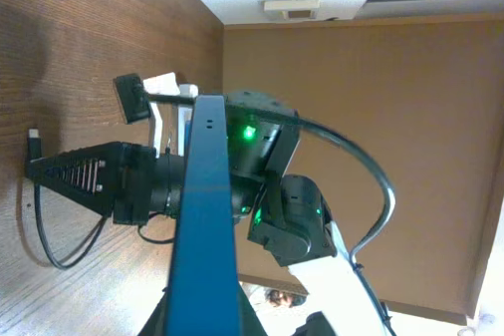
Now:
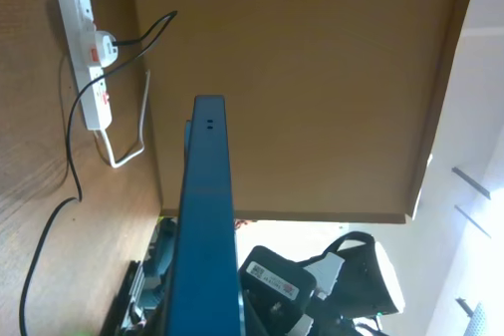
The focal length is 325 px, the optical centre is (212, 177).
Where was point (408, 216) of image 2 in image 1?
[469, 319]
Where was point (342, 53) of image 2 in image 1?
[398, 148]
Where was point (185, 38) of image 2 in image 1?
hidden
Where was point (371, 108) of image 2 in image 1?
[426, 200]
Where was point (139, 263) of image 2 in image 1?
hidden
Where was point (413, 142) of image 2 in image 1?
[472, 238]
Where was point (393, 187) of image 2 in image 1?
[451, 283]
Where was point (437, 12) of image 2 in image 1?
[491, 122]
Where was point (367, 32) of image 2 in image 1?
[422, 133]
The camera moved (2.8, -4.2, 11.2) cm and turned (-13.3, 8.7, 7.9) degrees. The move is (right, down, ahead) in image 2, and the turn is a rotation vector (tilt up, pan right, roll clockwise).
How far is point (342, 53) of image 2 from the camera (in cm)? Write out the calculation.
In image 1: (398, 148)
Lens distortion: small
With the camera's turn undone = (398, 148) rotated by (13.3, -8.7, -7.9) degrees = (335, 52)
Parallax in x = 335 - 342 = -7 px, too small to triangulate
Depth by eye ≈ 80.0 cm
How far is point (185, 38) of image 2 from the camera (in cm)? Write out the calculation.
In image 1: hidden, so can't triangulate
Depth by eye ≈ 83.2 cm
